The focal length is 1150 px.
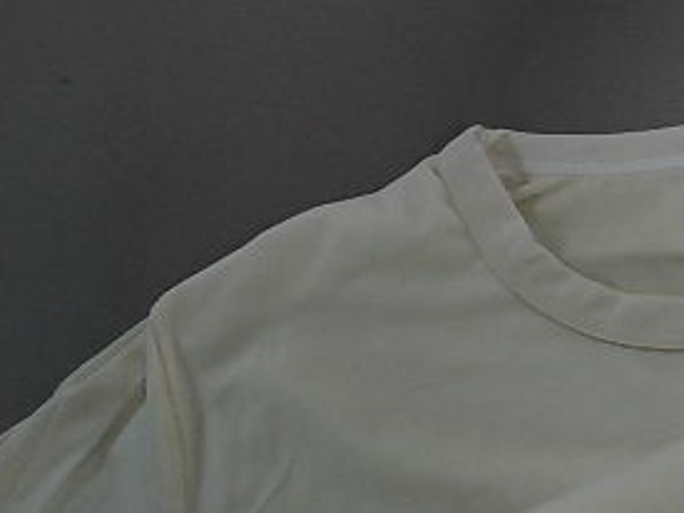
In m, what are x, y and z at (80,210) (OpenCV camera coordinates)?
(-0.101, -0.018, 0.443)

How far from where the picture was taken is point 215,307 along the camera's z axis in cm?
41.3

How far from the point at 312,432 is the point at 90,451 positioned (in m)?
0.079

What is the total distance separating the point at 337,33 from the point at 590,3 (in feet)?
0.322

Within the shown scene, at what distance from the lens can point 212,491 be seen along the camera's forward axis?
0.390m

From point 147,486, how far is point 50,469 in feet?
0.120

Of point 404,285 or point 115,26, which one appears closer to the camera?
point 404,285

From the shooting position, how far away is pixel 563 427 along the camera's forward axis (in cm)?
37.4

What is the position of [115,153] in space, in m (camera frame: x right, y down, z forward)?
(-0.089, -0.041, 0.449)

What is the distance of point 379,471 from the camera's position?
1.249ft

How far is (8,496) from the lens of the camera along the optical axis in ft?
1.325

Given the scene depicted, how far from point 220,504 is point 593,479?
12.1 centimetres

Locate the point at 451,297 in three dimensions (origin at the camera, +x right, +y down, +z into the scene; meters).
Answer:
(0.038, 0.014, 0.398)

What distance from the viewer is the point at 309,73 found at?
1.458ft

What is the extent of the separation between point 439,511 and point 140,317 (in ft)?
0.423

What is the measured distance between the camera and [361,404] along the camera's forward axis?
0.390m

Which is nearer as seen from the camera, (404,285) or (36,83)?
(404,285)

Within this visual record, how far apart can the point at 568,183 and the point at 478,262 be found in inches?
1.69

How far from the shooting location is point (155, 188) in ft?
1.442

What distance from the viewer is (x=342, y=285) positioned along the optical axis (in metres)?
0.407
